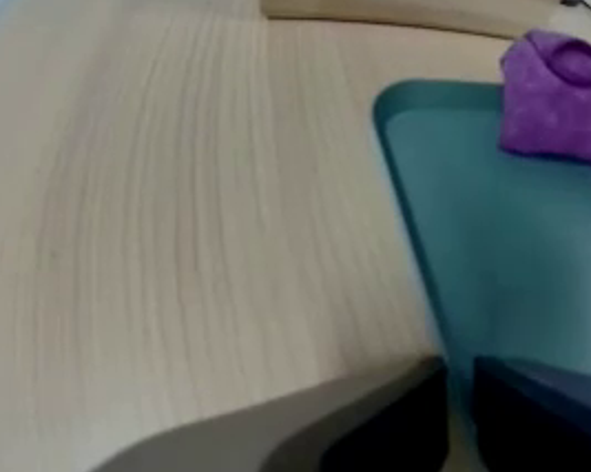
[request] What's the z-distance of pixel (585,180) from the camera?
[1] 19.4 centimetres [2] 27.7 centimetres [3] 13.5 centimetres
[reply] [3] 13.5 centimetres
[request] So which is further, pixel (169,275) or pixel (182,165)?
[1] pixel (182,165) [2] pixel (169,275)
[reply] [1] pixel (182,165)
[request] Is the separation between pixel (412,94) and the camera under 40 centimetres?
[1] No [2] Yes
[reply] [2] Yes
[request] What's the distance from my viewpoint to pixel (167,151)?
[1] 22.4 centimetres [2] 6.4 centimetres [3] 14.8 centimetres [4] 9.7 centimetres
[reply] [3] 14.8 centimetres
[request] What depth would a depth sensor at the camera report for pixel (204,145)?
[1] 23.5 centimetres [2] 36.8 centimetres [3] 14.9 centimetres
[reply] [3] 14.9 centimetres
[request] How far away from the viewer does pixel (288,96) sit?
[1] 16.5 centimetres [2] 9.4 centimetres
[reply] [1] 16.5 centimetres
